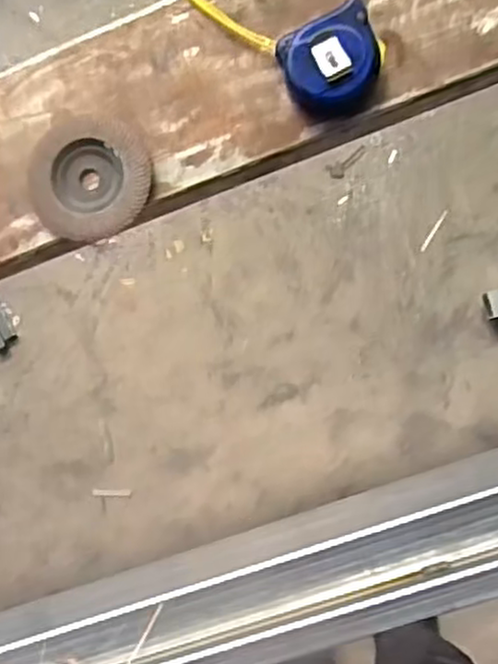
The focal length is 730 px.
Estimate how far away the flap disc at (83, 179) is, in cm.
56.7
